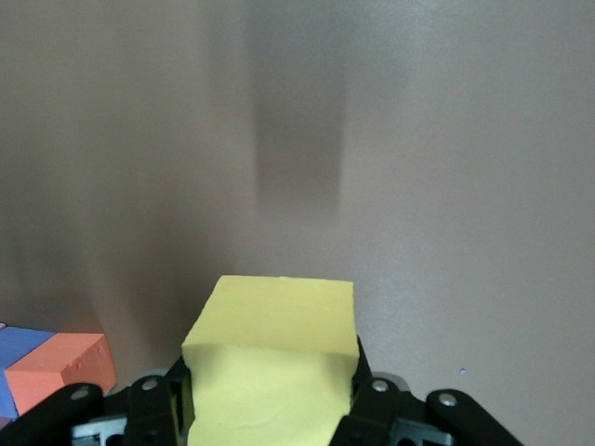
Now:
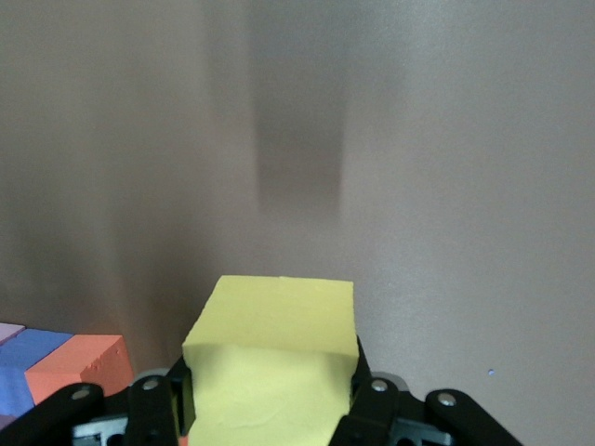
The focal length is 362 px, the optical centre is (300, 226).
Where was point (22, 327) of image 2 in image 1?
[3, 325]
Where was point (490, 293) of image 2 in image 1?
[462, 295]
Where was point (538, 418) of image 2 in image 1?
[506, 415]
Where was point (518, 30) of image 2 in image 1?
[490, 44]
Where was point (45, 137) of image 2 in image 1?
[26, 135]
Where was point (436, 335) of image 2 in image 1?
[411, 336]
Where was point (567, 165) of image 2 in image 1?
[535, 175]
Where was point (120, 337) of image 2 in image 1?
[102, 336]
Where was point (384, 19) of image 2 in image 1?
[363, 29]
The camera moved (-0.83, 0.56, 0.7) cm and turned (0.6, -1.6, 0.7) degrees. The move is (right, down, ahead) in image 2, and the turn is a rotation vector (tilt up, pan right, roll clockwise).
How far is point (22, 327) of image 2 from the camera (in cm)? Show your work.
Match in image 1: (3, 325)
Lens distortion: small
Corrected for the turn = (3, 325) rotated by (-0.6, 1.6, -0.7) degrees = (20, 330)
Disparity in y = 330 - 327 = 3 px, too small to triangulate
Estimated depth ≈ 38.9 cm
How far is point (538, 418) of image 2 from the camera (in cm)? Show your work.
Match in image 1: (506, 415)
Lens distortion: small
Corrected for the turn = (506, 415) rotated by (-0.6, 1.6, -0.7) degrees = (523, 420)
Disparity in x = 523 - 538 = -15 px
Pixels from centre = 523 - 300 = 223 px
Depth = (focal length * move right - pixels from centre * move ahead) / disparity = (362 * (-0.83) - 223 * 0.7) / (-15) = (-300.46 - 156.1) / (-15) = -456.56 / (-15) = 30.4 cm
